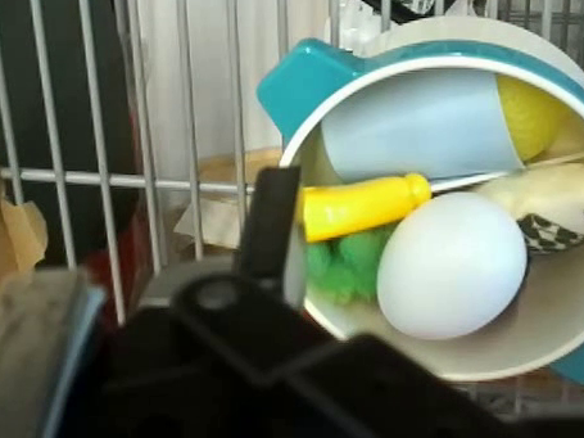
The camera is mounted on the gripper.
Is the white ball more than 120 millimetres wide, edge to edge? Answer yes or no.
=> No.
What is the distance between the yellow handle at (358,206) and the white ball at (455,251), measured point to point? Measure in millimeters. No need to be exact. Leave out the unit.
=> 36
